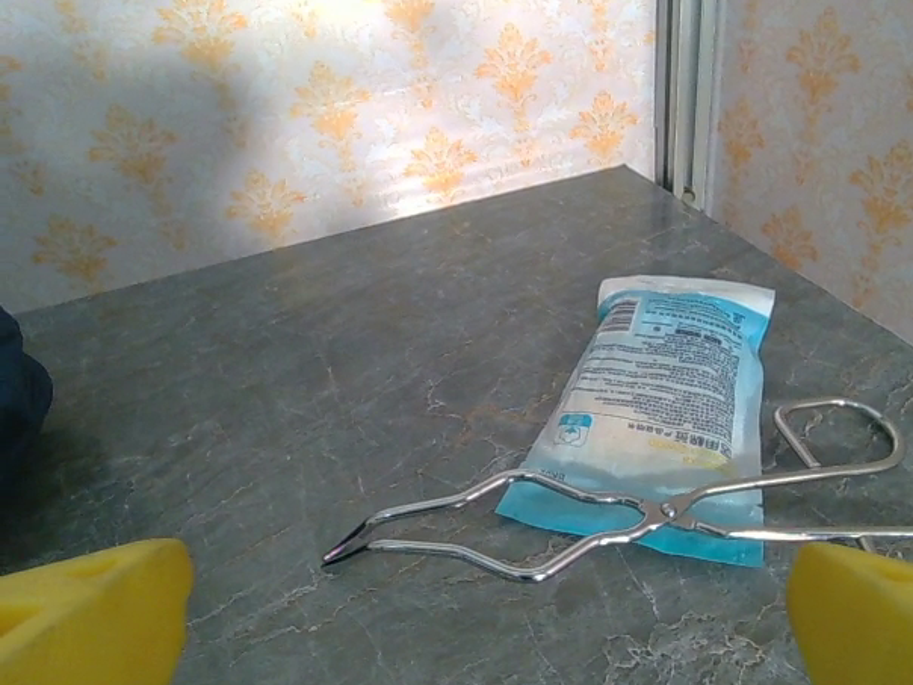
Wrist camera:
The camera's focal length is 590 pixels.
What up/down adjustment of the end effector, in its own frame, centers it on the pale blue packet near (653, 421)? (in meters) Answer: down: 0.062 m
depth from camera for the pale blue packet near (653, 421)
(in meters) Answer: 0.246 m
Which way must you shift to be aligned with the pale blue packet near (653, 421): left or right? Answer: right
